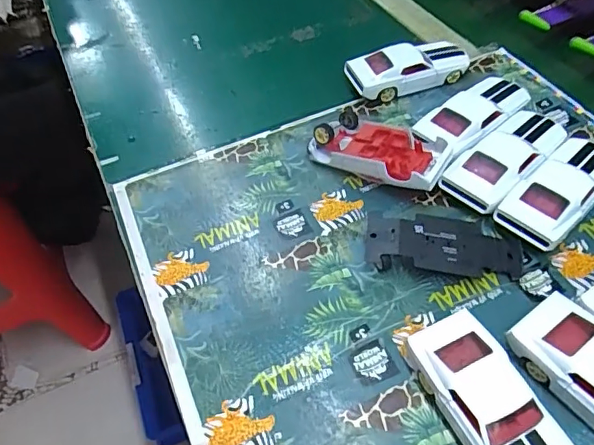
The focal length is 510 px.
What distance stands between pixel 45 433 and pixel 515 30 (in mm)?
1160

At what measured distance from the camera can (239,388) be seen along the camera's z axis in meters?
0.36

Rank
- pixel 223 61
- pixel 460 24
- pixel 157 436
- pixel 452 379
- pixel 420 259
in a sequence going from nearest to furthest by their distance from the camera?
pixel 452 379
pixel 420 259
pixel 223 61
pixel 460 24
pixel 157 436

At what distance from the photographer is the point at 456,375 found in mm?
317

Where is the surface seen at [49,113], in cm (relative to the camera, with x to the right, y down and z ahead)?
(-43.8, -19.3, 90.4)

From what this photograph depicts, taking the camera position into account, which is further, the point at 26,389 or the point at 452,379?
the point at 26,389

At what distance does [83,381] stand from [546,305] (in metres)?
1.07

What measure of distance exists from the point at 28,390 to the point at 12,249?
1.212ft

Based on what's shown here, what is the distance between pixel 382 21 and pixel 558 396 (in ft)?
1.56

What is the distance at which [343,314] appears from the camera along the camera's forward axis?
0.39 meters

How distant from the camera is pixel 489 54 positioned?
56.8 cm

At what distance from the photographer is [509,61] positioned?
558 millimetres

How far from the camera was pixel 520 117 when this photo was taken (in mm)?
469

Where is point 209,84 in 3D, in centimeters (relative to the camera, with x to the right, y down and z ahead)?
(-10.4, -16.4, 60.3)

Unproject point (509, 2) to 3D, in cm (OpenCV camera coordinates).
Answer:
(28.7, -29.6, 68.2)

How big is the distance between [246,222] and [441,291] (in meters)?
0.18

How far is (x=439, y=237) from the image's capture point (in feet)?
1.30

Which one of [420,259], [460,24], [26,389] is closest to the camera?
[420,259]

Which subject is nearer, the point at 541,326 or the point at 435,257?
the point at 541,326

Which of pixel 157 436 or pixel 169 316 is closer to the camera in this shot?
pixel 169 316

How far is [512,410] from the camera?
0.30 m

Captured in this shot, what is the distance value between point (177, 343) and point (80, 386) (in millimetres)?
899

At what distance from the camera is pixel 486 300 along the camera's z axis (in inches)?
15.15
